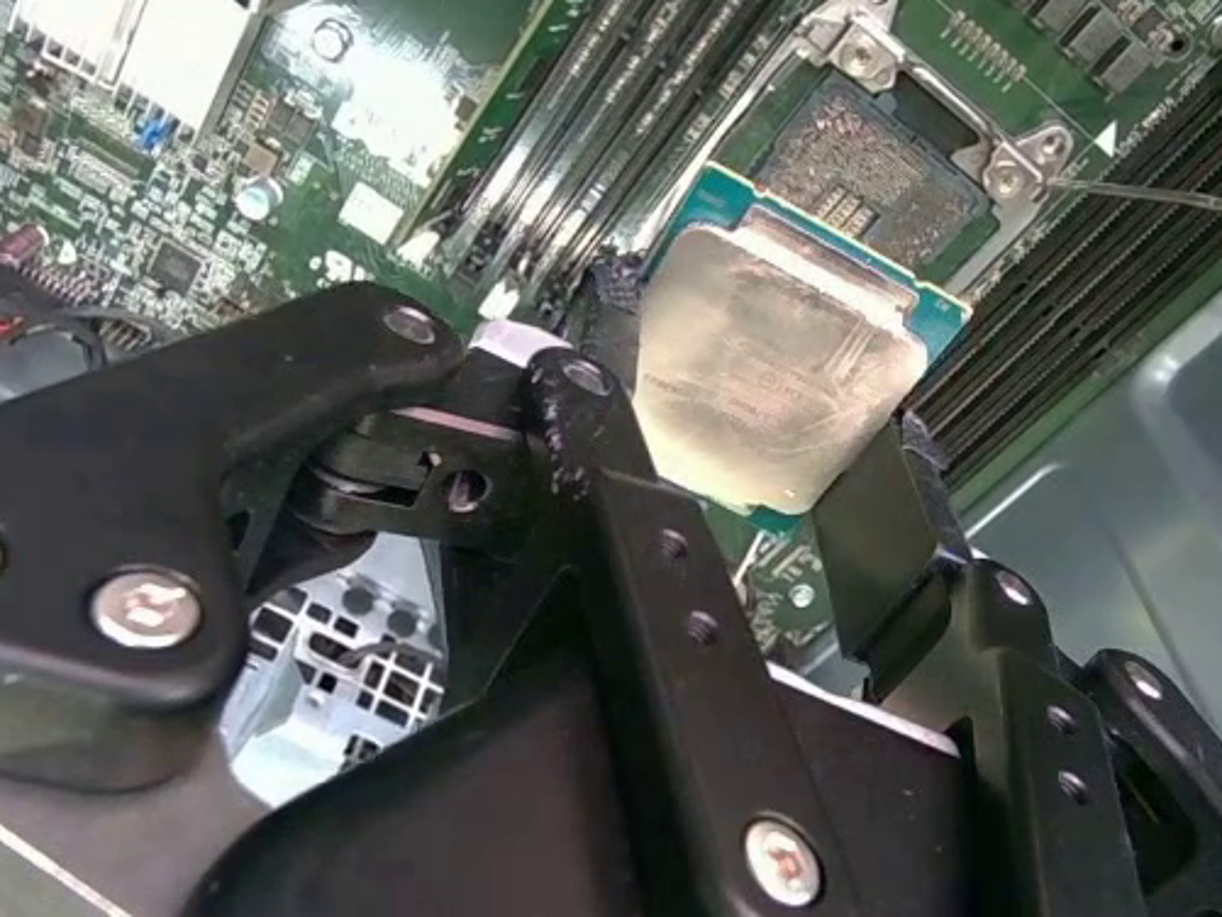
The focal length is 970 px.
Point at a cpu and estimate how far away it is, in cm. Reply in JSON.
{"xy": [771, 354], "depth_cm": 14.2}
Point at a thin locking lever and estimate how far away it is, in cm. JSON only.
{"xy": [1179, 196], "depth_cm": 19.8}
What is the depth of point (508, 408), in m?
0.11
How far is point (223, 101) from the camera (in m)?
0.23
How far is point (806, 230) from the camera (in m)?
0.14
